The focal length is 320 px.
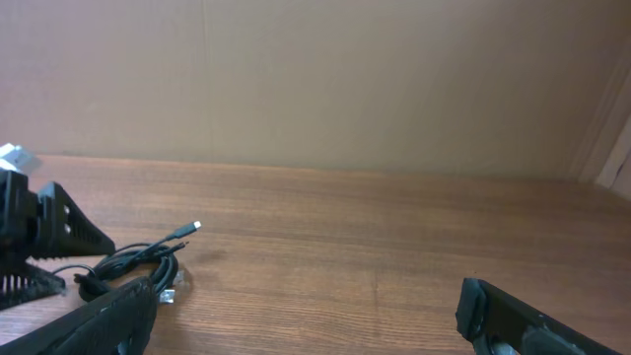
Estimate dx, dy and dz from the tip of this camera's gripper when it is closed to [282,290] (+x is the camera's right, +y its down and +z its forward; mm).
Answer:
(-32, 87, 248)

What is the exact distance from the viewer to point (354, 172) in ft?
2.073

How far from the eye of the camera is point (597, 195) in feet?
1.878

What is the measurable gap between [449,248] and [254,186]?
323 mm

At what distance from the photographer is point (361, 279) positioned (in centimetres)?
36.1

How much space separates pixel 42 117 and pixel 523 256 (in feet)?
2.858

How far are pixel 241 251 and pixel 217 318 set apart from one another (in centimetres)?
10.1

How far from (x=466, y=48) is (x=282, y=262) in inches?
18.51

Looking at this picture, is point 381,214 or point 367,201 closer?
point 381,214

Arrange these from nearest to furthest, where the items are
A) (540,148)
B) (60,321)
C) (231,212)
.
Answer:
(60,321) < (231,212) < (540,148)

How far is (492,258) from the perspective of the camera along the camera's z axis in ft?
1.314

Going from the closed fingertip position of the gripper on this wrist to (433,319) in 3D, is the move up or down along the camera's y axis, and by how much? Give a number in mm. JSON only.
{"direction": "down", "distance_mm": 106}

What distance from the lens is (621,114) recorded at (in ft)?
1.893

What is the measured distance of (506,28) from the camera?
528 mm

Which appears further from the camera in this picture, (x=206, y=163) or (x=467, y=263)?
(x=206, y=163)

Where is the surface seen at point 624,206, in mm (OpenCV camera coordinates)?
(529, 51, 537)

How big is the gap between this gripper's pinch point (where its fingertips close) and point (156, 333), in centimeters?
26.4

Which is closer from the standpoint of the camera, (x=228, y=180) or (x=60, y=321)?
(x=60, y=321)

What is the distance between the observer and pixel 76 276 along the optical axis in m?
0.329

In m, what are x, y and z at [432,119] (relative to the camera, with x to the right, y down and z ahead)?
(0.226, -0.107, 0.600)

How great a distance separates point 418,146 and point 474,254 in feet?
0.880

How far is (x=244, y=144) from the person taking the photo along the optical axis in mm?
639

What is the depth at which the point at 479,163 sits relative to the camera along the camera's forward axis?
2.072 ft

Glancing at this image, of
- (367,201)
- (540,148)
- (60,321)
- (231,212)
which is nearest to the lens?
(60,321)

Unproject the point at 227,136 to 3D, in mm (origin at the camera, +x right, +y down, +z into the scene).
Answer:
(-168, -79, 633)

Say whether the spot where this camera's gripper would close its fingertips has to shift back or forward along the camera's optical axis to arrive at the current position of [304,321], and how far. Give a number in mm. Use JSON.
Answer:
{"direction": "forward", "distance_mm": 212}
